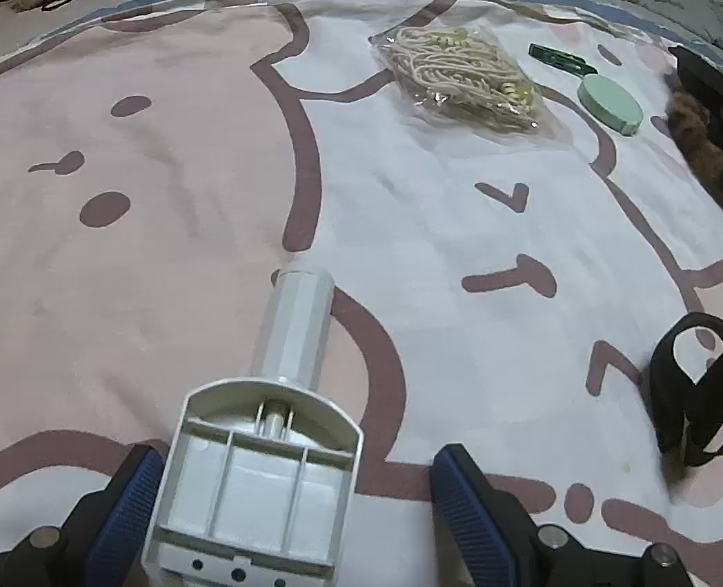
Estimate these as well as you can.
the spot at pixel [640, 461] distance from viewpoint = 120 mm
the spot at pixel [55, 247] farther than the spot at pixel [47, 379] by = 32 mm
direct distance the spot at pixel [55, 247]–the spot at pixel [47, 379] = 63 mm
the spot at pixel [483, 243] depth from viewpoint = 168 mm
depth order the spot at pixel [130, 229] vs the spot at pixel [444, 180] - farther = the spot at pixel [444, 180]
the spot at pixel [457, 165] observed depth = 193 mm
